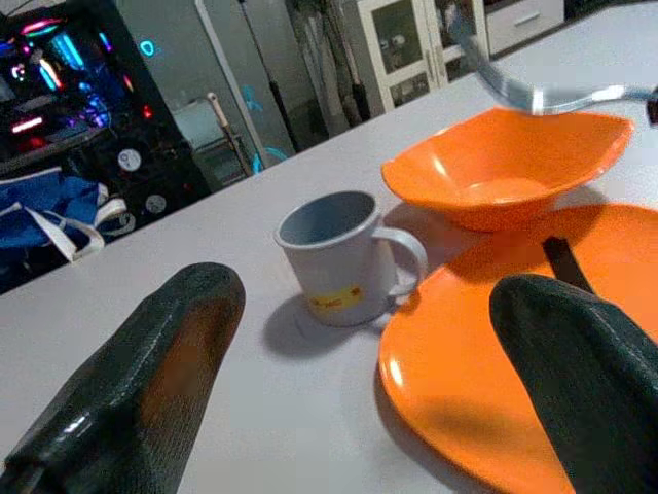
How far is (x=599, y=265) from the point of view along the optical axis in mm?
272

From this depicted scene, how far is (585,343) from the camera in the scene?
0.227ft

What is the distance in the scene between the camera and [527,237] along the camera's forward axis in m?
0.312

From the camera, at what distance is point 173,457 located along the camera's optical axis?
7.2cm

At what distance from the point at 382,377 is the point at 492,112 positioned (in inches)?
12.05

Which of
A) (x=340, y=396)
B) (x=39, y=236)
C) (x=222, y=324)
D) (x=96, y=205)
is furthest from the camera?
(x=96, y=205)

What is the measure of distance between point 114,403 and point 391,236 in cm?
22.8

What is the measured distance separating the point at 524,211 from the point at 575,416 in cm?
24.7

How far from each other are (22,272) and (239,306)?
73.5 cm

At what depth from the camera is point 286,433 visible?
0.249 m

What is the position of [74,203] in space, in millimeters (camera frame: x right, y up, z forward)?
(-466, 82, 754)

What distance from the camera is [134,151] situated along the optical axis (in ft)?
2.911

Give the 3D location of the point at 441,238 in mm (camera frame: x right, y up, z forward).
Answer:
(94, 9, 362)

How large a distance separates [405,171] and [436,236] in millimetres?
70

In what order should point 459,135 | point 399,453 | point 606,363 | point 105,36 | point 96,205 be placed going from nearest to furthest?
1. point 606,363
2. point 399,453
3. point 459,135
4. point 96,205
5. point 105,36

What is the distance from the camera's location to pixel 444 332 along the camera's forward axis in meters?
0.269

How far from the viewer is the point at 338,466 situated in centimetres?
22.1

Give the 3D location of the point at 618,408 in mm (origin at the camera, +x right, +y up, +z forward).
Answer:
(43, -24, 63)

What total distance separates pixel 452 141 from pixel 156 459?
0.411 m

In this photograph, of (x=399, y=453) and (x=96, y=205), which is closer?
(x=399, y=453)

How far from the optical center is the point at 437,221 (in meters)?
0.386

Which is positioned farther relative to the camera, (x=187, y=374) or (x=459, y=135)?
(x=459, y=135)

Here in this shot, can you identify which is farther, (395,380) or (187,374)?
(395,380)
